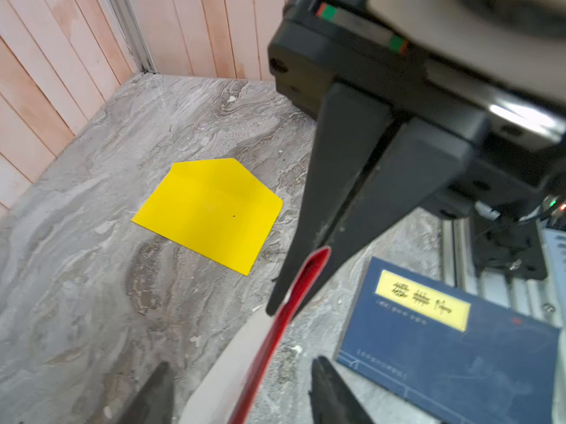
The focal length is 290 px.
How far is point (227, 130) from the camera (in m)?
0.582
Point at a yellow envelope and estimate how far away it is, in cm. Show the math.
Pixel: (211, 206)
Endpoints: (189, 249), (234, 158)
Apparent size = √((234 − 189)² + (249 − 158)²) = 102 px
True size ≈ 16.3 cm
Distance = focal length × true size ÷ apparent size = 290 × 16.3 ÷ 102 = 46.3 cm
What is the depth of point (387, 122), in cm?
9.1
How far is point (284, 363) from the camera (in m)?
0.332
